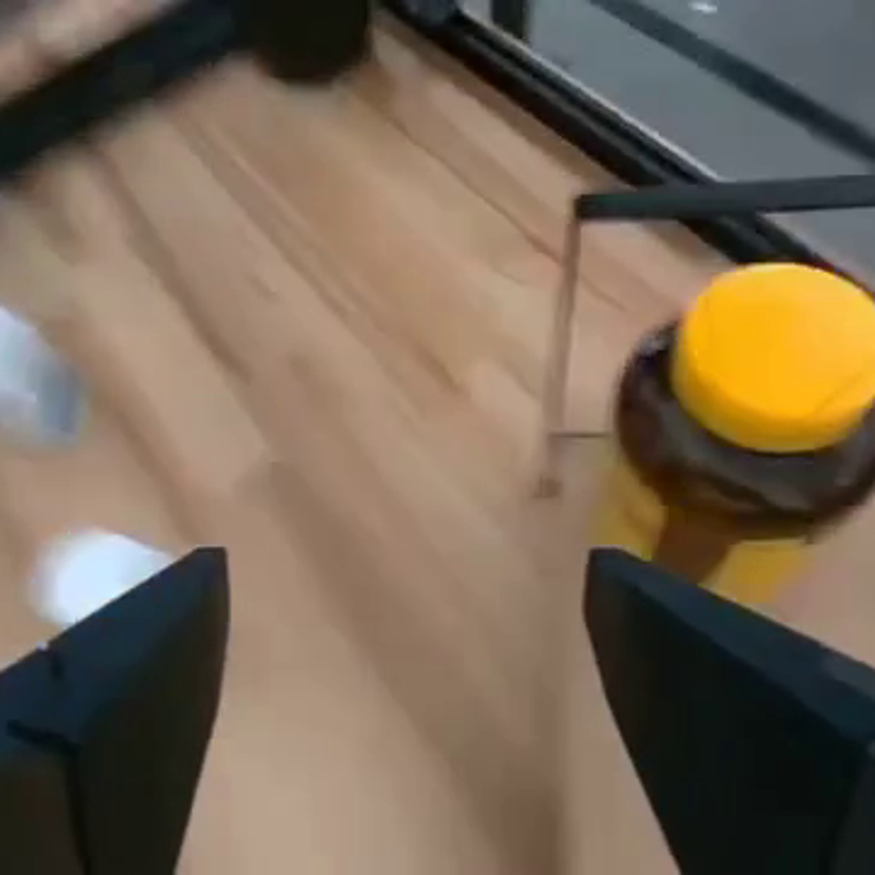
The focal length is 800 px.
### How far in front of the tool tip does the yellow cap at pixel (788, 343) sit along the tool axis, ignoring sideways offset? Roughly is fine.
9 cm

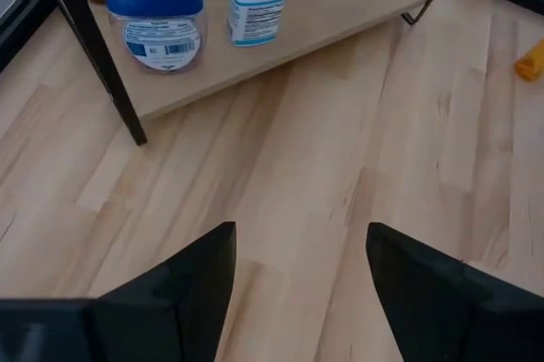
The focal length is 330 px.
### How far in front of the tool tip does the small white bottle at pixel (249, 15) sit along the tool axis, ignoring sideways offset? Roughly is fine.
23 cm

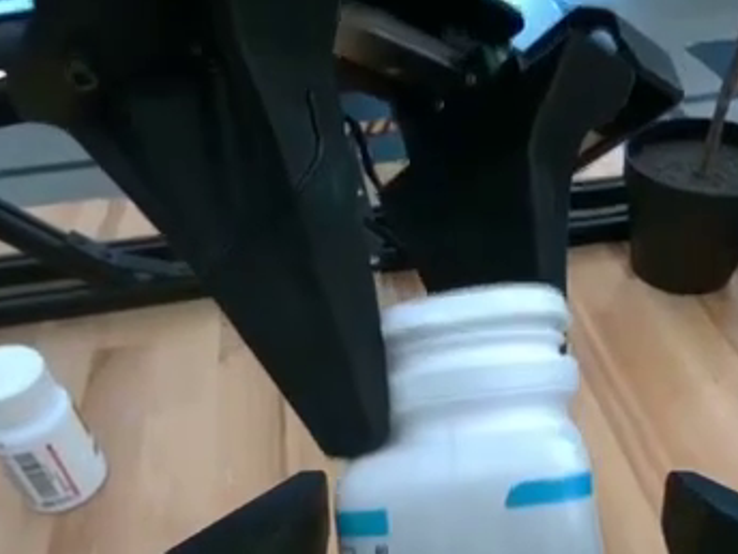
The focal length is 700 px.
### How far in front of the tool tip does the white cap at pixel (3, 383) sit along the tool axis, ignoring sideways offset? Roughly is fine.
24 cm

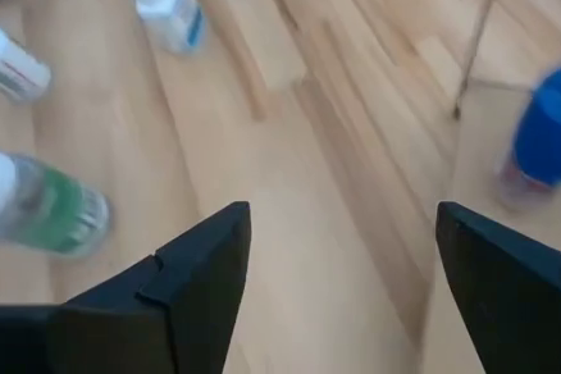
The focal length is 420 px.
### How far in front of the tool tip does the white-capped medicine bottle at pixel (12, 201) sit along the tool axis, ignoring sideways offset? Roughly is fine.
14 cm

